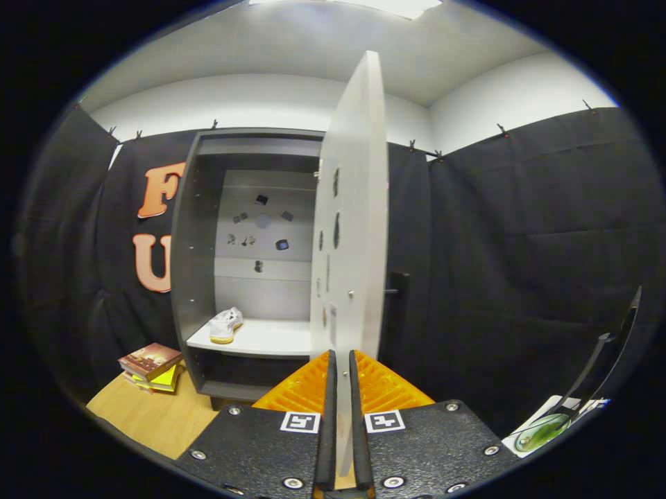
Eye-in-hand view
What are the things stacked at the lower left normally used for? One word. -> Reading
Find the depth of the spot at (258, 357). Use inches. Leave out the unit. -> 28
Given the spot at (504, 170) and the light shelf located at (268, 340), return the one farther from the camera. -> spot at (504, 170)
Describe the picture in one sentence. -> A fisheye view from a gripper facing an open dark cabinet with a white shoe on a shelf, with black curtains around it, orange letters on the left and a small stack of books at the lower left.
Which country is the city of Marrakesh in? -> Morocco
Compute the depth of the white shoe located at (225, 324) in camera coordinates. Use inches. Leave out the unit. -> 20
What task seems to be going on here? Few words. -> Opening or closing a cabinet door
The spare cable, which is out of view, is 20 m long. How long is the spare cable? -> The spare cable is 20 m long.
Tell which is farther away: the spot at (521, 245) or the spot at (479, 221). -> spot at (479, 221)
